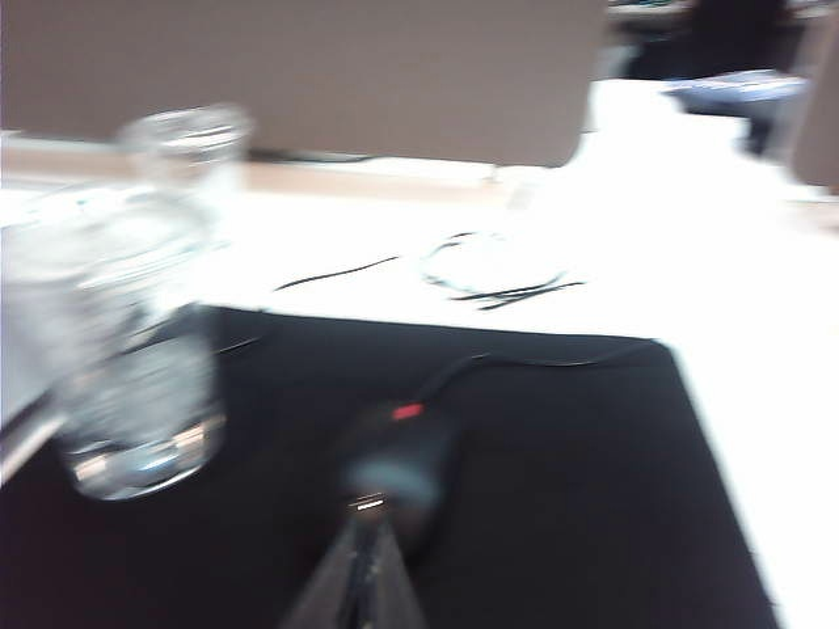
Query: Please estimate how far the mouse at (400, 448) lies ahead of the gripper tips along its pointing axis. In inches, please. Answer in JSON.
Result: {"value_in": 6}
